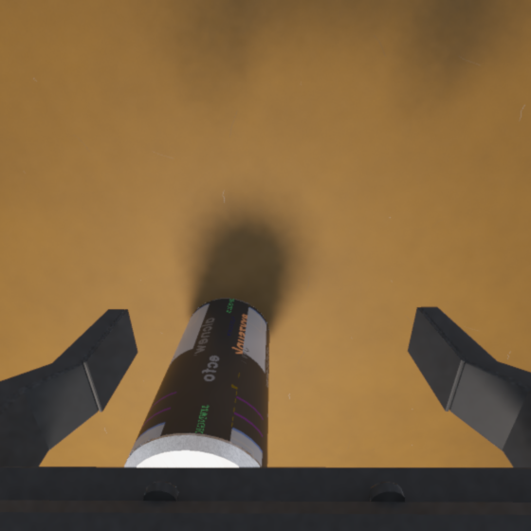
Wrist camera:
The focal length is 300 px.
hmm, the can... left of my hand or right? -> Looks like left.
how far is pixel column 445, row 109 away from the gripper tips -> Estimated at 17.5 centimeters.
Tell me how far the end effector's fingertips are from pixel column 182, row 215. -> 13.7 centimeters.
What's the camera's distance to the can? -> About 14.6 centimeters.
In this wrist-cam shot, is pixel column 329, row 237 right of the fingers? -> yep
